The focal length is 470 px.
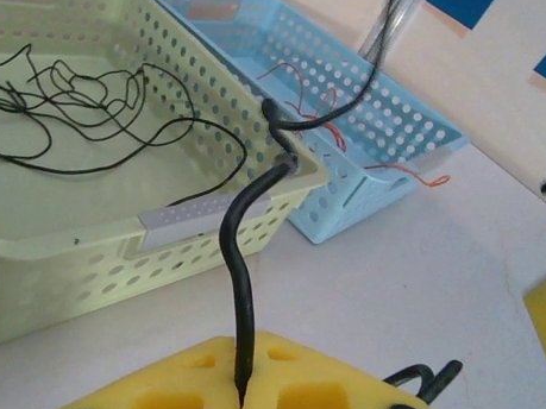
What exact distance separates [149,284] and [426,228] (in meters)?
0.31

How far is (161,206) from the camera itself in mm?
330

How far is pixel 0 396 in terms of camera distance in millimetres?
201

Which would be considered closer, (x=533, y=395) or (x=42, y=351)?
(x=42, y=351)

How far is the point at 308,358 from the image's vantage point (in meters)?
0.08

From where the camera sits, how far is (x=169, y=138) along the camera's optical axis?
1.285ft

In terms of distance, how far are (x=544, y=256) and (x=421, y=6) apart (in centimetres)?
45.4

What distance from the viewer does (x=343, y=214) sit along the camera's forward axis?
357mm

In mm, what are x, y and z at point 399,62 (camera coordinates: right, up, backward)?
(218, 248, -822)

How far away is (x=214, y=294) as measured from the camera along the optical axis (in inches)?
11.74

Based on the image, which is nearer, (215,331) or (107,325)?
(107,325)

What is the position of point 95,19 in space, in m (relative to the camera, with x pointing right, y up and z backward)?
(-0.164, 0.171, -0.413)

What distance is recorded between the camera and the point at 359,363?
0.31 m

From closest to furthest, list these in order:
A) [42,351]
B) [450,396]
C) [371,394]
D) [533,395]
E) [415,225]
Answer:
[371,394], [42,351], [450,396], [533,395], [415,225]

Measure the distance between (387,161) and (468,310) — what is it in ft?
0.61

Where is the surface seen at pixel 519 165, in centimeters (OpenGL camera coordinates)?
(36.0, 5.7, -71.2)

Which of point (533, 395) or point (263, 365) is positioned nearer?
point (263, 365)

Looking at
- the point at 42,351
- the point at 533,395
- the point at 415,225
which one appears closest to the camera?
the point at 42,351

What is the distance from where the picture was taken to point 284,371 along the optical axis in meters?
0.08

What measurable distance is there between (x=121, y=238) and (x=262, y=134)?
0.16m

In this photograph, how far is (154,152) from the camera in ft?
1.22

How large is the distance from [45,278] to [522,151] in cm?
69.7

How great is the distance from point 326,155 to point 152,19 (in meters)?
0.20
